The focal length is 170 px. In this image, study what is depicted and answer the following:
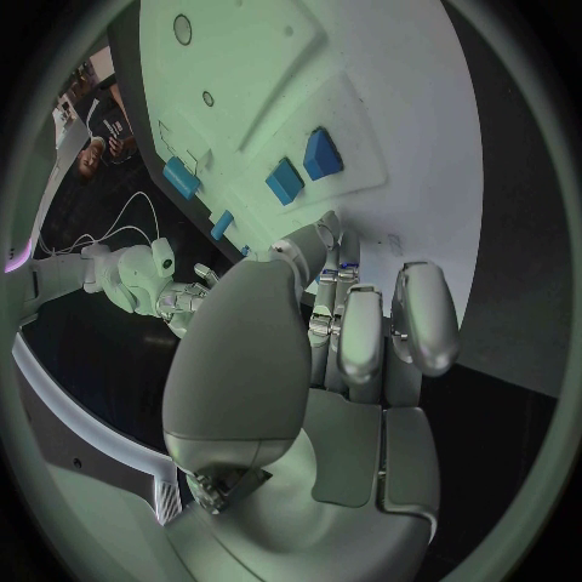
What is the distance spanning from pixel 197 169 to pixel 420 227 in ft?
0.742

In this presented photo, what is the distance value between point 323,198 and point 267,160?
0.050m

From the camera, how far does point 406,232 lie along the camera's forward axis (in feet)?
0.316

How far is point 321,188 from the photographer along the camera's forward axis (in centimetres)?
10.7

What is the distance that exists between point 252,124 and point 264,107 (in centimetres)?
1.8

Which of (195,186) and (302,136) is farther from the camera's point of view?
(195,186)

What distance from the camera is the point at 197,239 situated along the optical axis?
2.472 feet

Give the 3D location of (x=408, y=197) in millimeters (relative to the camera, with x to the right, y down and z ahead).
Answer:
(68, -45, 78)

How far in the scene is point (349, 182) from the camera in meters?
0.091

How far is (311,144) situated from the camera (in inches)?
2.97

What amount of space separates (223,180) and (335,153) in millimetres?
160

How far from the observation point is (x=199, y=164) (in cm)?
15.2

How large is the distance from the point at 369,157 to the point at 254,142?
0.092 metres

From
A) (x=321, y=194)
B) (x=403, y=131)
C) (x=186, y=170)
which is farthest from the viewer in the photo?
(x=186, y=170)

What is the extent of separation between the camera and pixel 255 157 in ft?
0.385

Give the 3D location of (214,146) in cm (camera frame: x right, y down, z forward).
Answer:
(-8.5, -12.5, 13.9)

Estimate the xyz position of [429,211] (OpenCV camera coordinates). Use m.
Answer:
(0.081, -0.038, 0.074)

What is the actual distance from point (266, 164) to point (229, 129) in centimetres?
4.2

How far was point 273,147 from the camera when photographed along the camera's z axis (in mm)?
99

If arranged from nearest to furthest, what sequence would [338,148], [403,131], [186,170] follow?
[403,131]
[338,148]
[186,170]

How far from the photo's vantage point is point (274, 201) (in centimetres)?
16.0

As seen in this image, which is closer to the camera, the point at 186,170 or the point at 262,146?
the point at 262,146
